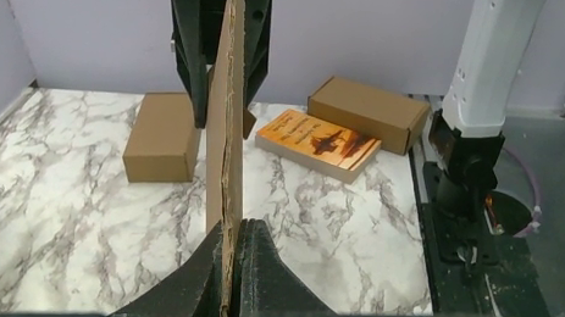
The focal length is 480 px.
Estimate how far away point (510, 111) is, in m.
0.86
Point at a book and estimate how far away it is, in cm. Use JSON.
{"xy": [328, 149], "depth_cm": 75.0}
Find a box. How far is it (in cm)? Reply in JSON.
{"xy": [388, 116], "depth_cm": 76.6}
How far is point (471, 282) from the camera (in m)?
0.57
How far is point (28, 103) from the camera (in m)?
0.91
